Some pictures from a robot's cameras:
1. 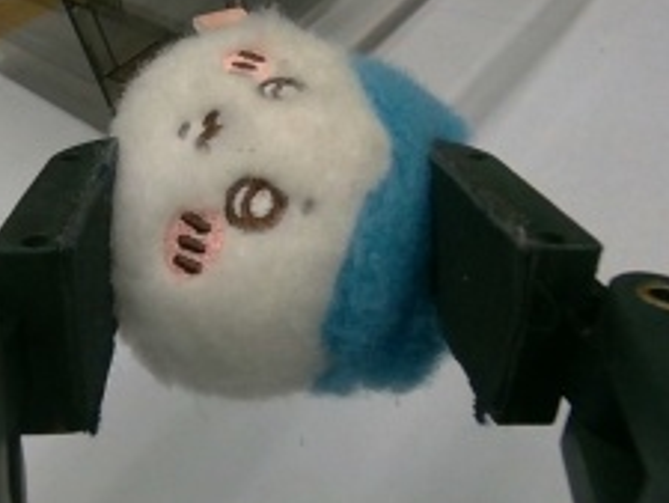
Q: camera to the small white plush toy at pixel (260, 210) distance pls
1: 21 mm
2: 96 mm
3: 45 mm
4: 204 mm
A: 2
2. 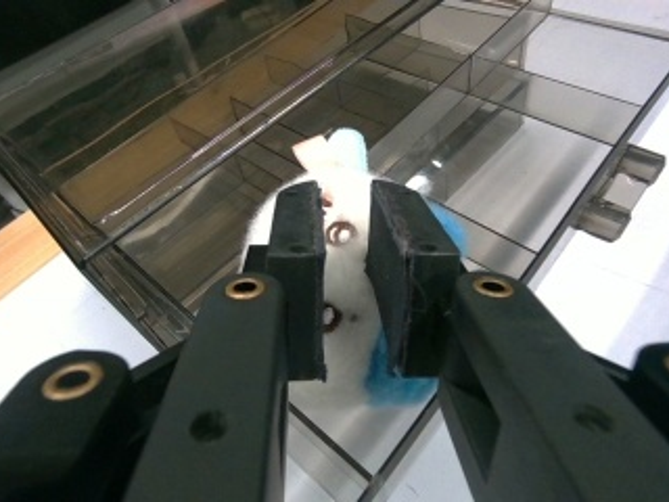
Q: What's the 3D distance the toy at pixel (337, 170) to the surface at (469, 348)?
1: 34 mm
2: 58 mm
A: 2
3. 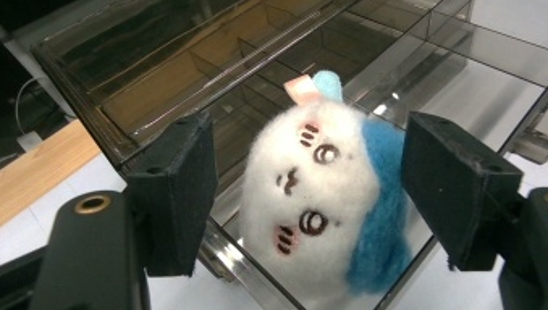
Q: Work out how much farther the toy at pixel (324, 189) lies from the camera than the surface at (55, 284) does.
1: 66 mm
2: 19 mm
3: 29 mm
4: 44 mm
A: 4
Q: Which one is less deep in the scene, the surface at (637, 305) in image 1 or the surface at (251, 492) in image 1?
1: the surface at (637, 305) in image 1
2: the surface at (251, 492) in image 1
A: 1
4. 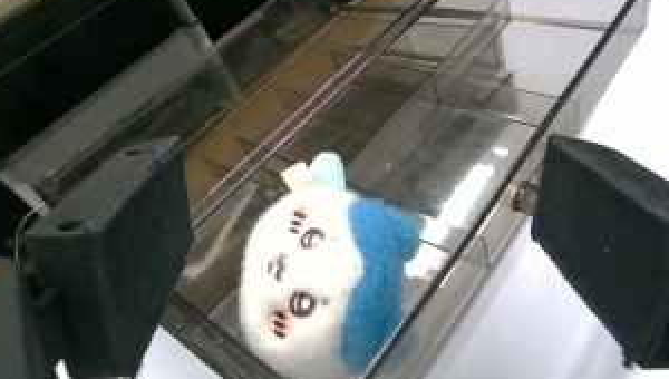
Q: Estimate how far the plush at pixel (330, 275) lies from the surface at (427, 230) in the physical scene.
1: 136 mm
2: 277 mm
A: 1
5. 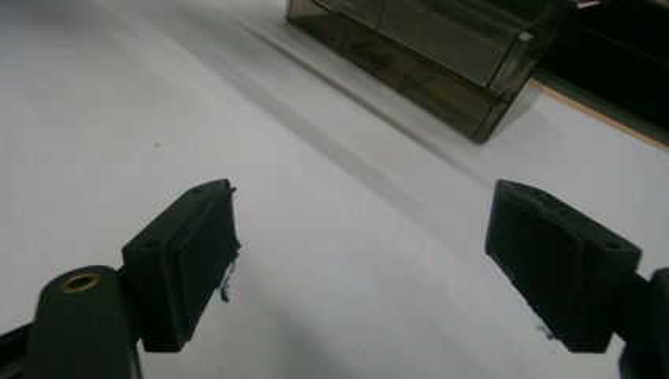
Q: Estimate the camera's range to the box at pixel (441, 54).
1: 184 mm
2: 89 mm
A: 1
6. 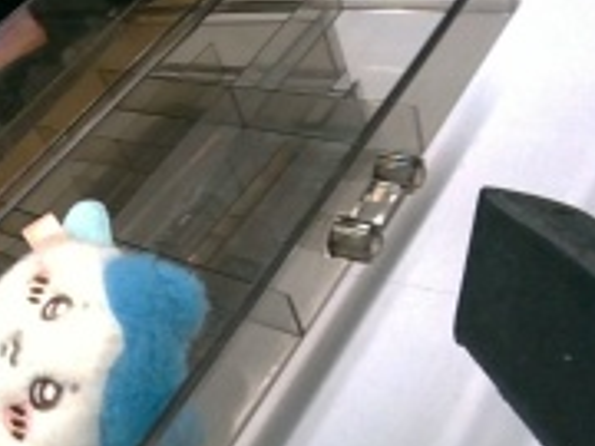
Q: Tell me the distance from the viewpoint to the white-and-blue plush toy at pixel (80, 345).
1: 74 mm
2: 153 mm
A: 2
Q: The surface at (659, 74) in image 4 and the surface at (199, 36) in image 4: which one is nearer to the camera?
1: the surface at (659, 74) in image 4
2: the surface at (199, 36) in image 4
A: 1
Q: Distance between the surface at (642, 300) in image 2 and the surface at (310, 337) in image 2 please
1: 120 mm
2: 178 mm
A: 2
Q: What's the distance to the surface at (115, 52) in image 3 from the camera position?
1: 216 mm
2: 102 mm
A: 1
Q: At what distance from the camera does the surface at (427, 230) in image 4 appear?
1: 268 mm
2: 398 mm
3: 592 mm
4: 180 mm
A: 1
